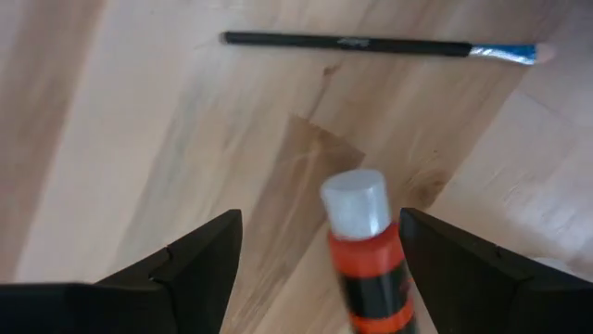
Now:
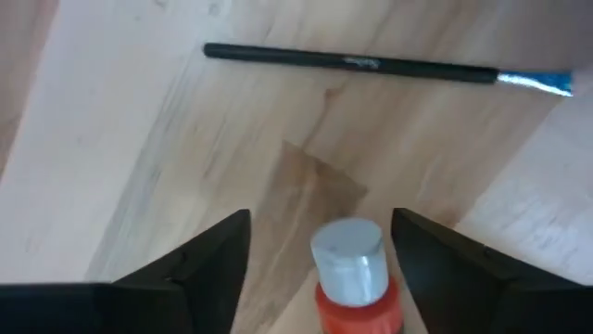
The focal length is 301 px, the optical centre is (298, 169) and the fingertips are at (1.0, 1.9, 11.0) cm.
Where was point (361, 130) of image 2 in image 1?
[356, 101]
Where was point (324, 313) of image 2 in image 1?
[336, 250]
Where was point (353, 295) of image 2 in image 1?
[361, 228]
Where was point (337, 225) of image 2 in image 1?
[343, 175]
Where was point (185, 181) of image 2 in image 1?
[206, 154]
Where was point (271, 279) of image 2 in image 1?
[284, 239]
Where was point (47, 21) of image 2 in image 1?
[95, 22]
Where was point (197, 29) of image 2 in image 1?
[215, 21]
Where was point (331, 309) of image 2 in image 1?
[342, 245]
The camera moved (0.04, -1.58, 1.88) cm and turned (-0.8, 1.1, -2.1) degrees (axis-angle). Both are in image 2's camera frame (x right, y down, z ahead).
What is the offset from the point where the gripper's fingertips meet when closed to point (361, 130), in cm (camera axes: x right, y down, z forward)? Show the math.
Same point in image 1: (356, 101)
Lens distortion: small
With the camera's turn undone = (356, 101) rotated by (0.8, -1.1, 2.1) degrees = (353, 99)
Shift in y = 99 - 130 = -31 px
Pixels from centre = 99 - 169 = -70 px
Depth = (focal length · move down - pixels from centre · move ahead) / shift = (301 · (-1.58) - (-70) · 1.88) / (-31) = (-475.58 - (-131.6)) / (-31) = -343.98 / (-31) = 11.1 cm
Right of the camera = (x - centre x) · depth / focal length = (361 - 298) · 11.1 / 301 = 2.3 cm
Down from the camera = (y - centre y) · depth / focal length = (130 - 169) · 11.1 / 301 = -1.4 cm
Offset = (right, down, depth) - fingertips = (2.3, -1.4, 11.1) - (1.0, 1.9, 11.0) = (1.3, -3.3, 0.1) cm
Would closing now pinch that exact spot? no
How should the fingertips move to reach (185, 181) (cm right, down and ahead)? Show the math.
Same point in image 1: (206, 154)
Lens distortion: small
With the camera's turn undone = (206, 154) rotated by (0.8, -1.1, 2.1) degrees = (200, 146)
Shift in y = 146 - 181 = -35 px
Pixels from centre = 146 - 169 = -23 px
Depth = (focal length · move down - pixels from centre · move ahead) / shift = (301 · (-1.58) - (-23) · 1.88) / (-35) = (-475.58 - (-43.24)) / (-35) = -432.34 / (-35) = 12.4 cm
Right of the camera = (x - centre x) · depth / focal length = (185 - 298) · 12.4 / 301 = -4.7 cm
Down from the camera = (y - centre y) · depth / focal length = (181 - 169) · 12.4 / 301 = 0.5 cm
Offset = (right, down, depth) - fingertips = (-4.7, 0.5, 12.4) - (1.0, 1.9, 11.0) = (-5.7, -1.4, 1.4) cm
Would closing now pinch that exact spot? no
